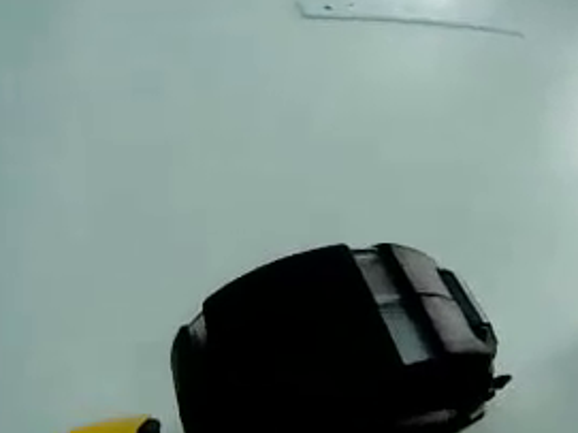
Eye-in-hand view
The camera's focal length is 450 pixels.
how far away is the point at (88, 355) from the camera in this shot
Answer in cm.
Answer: 17.1cm
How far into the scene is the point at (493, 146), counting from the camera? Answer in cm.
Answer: 31.0cm
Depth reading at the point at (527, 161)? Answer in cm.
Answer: 30.0cm
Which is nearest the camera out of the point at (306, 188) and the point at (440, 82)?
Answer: the point at (306, 188)
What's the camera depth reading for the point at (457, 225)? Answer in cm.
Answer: 24.3cm
